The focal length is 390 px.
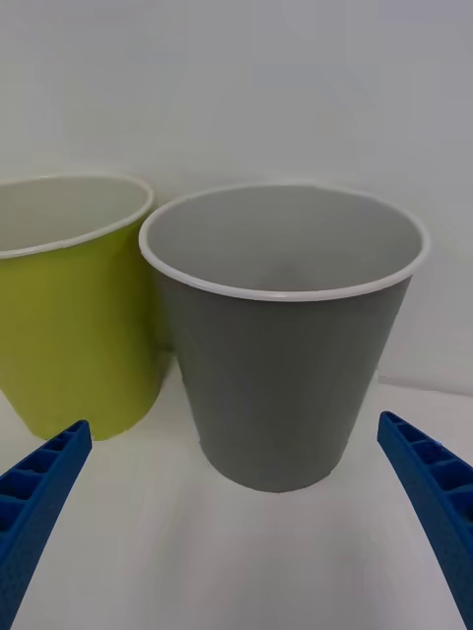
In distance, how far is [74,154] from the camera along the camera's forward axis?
1.284ft

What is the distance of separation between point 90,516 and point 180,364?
166 mm

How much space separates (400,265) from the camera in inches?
11.20

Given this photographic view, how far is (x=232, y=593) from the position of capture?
289 millimetres

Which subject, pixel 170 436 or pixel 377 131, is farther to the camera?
pixel 170 436

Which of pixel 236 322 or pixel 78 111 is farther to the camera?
pixel 78 111

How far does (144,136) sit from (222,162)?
78mm

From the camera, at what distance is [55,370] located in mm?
334

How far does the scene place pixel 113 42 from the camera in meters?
0.32

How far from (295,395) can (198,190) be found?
23.2 cm

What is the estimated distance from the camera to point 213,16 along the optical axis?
29.8 cm

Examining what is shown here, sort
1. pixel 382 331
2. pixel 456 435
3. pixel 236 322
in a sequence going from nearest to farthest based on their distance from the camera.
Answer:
pixel 236 322 < pixel 382 331 < pixel 456 435

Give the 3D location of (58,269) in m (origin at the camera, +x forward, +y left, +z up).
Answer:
(0.274, 0.123, 0.035)

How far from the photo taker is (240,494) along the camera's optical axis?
35.4cm

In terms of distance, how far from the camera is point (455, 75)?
0.28 m

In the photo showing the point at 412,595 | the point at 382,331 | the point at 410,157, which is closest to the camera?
the point at 382,331

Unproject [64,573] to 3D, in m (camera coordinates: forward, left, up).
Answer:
(0.302, 0.133, -0.202)

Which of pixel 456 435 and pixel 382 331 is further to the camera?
pixel 456 435

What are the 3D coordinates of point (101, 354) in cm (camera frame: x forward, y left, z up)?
(34.3, 11.7, -3.3)

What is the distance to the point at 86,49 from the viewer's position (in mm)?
332

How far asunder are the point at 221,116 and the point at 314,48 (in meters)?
0.09

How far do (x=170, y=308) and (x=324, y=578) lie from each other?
0.24 m

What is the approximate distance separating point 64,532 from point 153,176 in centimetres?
33.8
